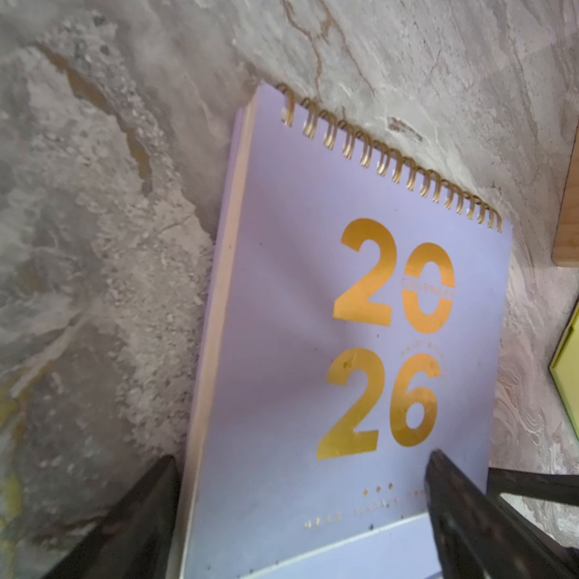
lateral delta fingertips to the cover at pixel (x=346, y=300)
Maybe 1.5 centimeters to the right.

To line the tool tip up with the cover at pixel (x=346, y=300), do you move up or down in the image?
Go up to aim at the cover at pixel (x=346, y=300).

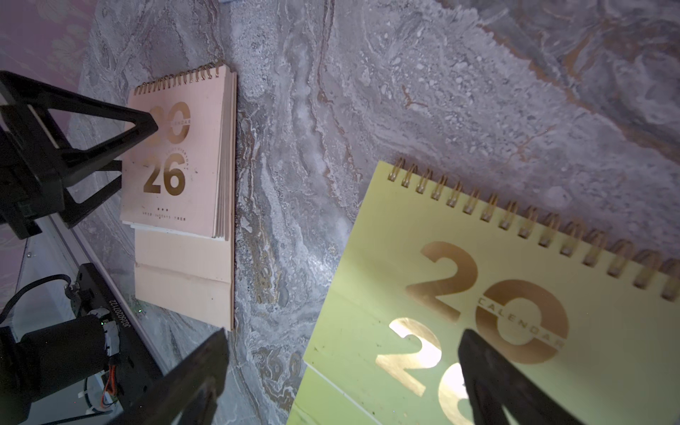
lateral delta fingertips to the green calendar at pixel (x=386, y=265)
Maybe 2.6 centimeters to the right.

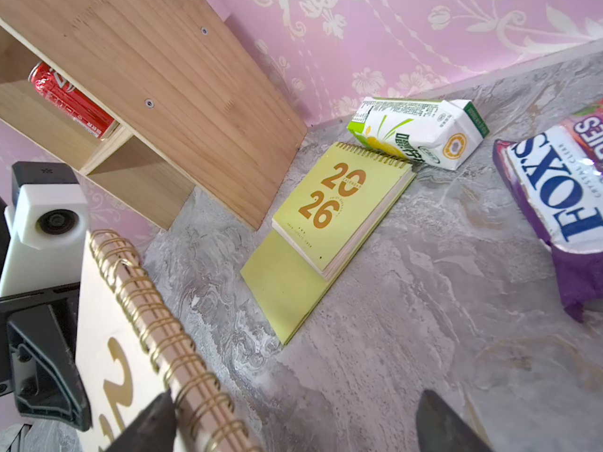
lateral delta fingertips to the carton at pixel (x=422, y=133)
Maybe 11.3 centimeters to the right.

